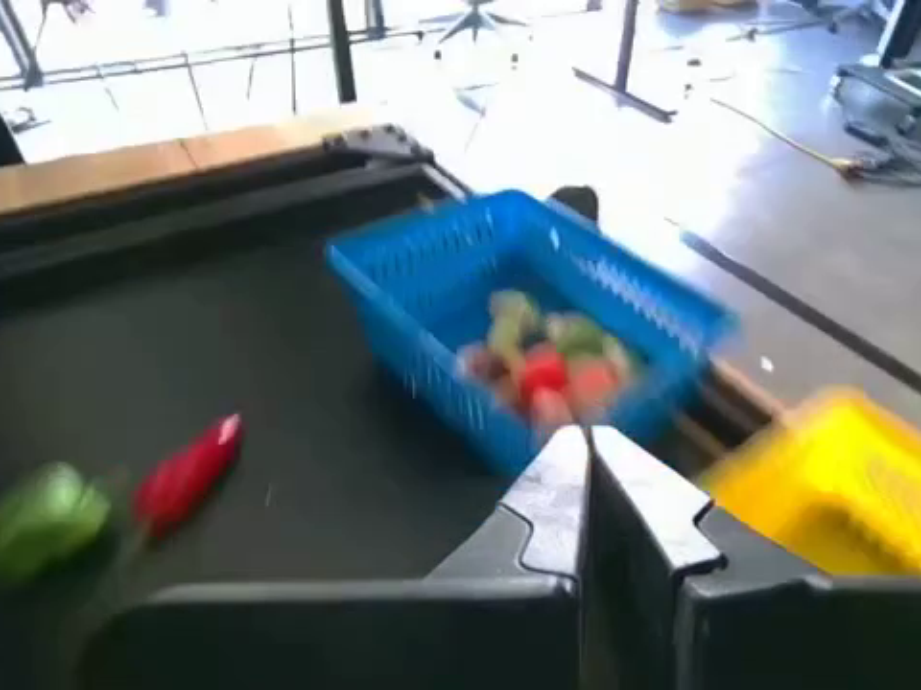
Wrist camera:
<question>What distance separates the blue basket near x=526, y=345 from the camera (millimetres)? Just the number.</question>
<answer>297</answer>
<question>What distance separates the yellow basket near x=889, y=487 from the camera (millimetres)? Just the number.</question>
<answer>213</answer>
<question>What distance separates the green pepper from the camera (millimetres)? Just the number.</question>
<answer>213</answer>
